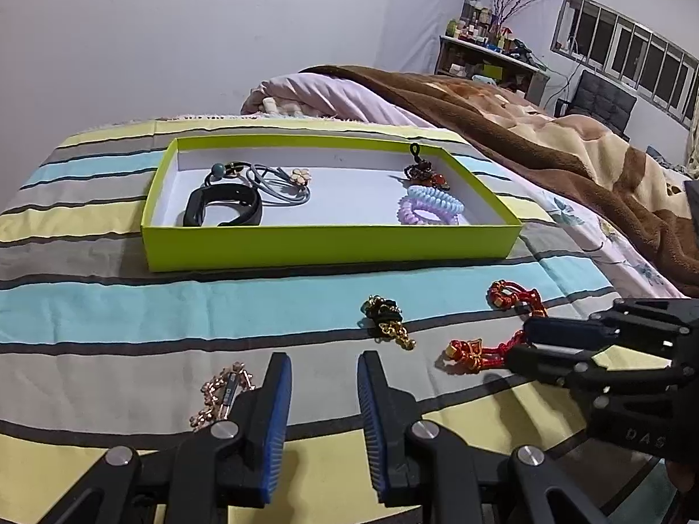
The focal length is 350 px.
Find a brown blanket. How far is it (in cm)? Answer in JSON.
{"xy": [571, 155], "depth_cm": 62.3}
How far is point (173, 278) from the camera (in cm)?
20.2
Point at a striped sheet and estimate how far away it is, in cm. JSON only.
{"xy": [62, 351], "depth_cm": 14.9}
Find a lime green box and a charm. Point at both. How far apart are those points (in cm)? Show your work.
Lime green box: at (322, 227), depth: about 20.7 cm
Charm: at (380, 310), depth: about 19.8 cm
Difference across the image: about 5.8 cm
Depth difference = 20.7 - 19.8 = 0.9 cm
Straight-line distance = sqrt(difference across the image^2 + depth difference^2) = sqrt(5.8^2 + 0.9^2) = 5.9 cm
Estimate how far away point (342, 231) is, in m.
0.212
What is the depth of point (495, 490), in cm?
6.0
